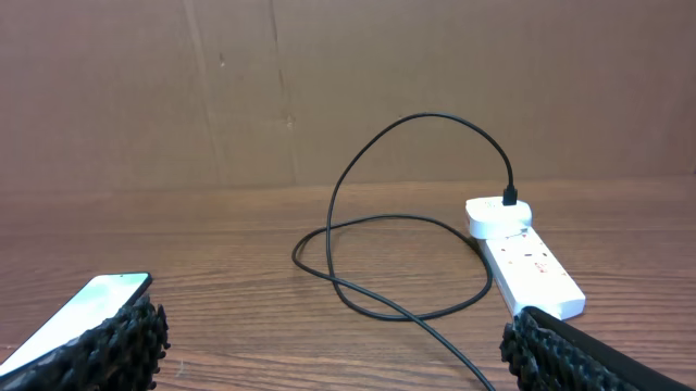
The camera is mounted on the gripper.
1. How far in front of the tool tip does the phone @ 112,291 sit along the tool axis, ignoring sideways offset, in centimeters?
About 24.3 cm
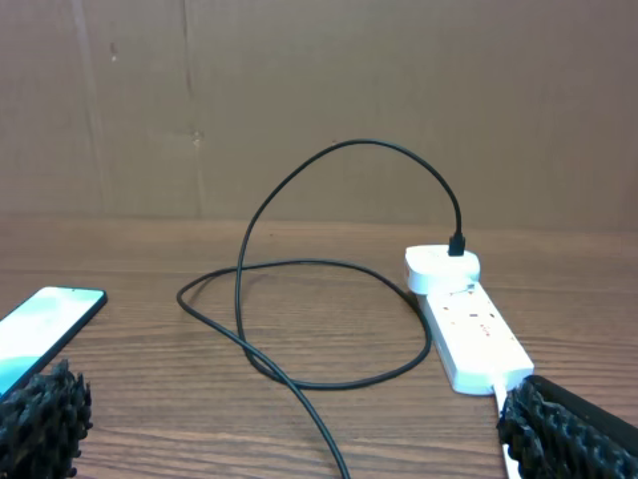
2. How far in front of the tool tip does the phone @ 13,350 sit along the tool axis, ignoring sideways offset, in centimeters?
About 21.8 cm
